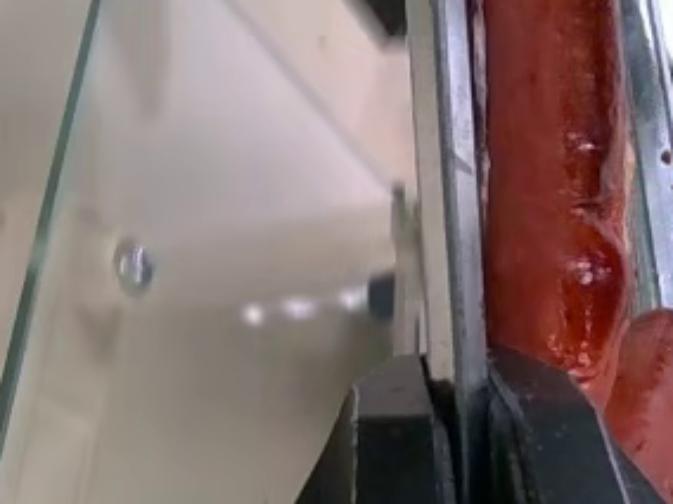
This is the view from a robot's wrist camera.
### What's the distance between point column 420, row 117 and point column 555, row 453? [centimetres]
3.9 centimetres

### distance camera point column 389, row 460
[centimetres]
7.1 centimetres

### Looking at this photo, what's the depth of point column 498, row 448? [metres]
0.075 metres

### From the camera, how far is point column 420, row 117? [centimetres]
9.5 centimetres

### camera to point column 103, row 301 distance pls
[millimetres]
214 millimetres

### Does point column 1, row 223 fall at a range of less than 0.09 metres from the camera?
No

